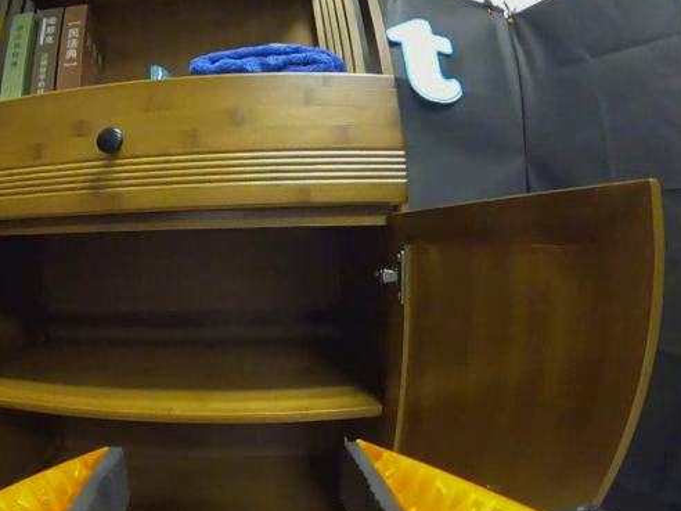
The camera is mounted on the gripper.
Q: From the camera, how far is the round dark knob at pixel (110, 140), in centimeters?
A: 34.2
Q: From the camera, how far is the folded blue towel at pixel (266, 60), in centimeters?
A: 44.9
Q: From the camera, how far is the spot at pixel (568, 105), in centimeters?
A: 87.2
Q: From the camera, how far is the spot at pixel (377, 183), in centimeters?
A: 40.1
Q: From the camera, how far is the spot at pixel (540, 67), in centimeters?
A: 93.3
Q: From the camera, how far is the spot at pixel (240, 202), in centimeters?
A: 37.4
